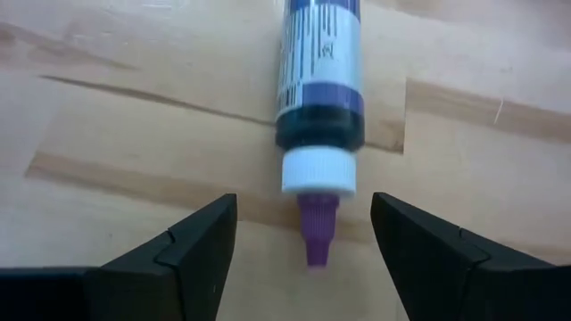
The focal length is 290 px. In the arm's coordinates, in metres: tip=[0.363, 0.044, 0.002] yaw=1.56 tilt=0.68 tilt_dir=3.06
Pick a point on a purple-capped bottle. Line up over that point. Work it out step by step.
Purple-capped bottle: at (319, 136)
Where the gripper would land: (313, 209)
Gap right in the image ≈ -0.001 m
Gap up in the image ≈ 0.021 m
Image right, in the arm's axes = (cos(yaw), sin(yaw)) = (cos(1.56), sin(1.56)) = (0.011, 1.000)
Image up, in the arm's axes = (-sin(yaw), cos(yaw)) = (-1.000, 0.011)
Move = gap right × image right + gap up × image up = -0.001 × (0.011, 1.000) + 0.021 × (-1.000, 0.011) = (-0.021, -0.001) m
Goal = tip + move = (0.363, 0.044) + (-0.021, -0.001) = (0.342, 0.043) m
Distance to move = √((-0.021)² + (-0.001)²) = 0.021 m
Already lined up (within 0.02 m)? 0.021 ≥ 0.02, so no
